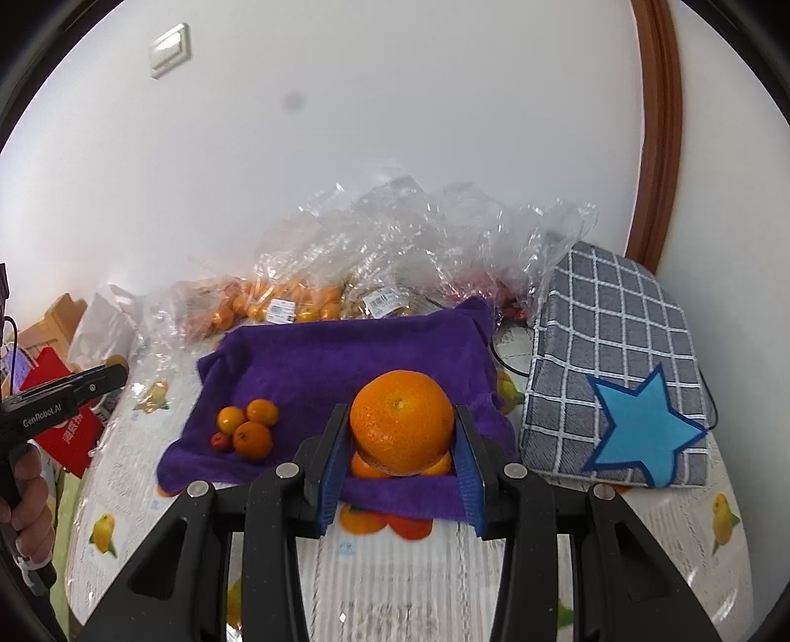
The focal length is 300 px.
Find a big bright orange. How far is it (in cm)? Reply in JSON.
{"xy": [401, 420], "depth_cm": 10.1}
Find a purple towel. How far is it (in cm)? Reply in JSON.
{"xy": [308, 369], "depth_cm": 37.2}
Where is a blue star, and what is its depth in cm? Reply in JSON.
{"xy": [646, 437], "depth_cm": 22.0}
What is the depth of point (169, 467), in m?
0.241
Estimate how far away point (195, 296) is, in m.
0.421
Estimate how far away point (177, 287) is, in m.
0.402
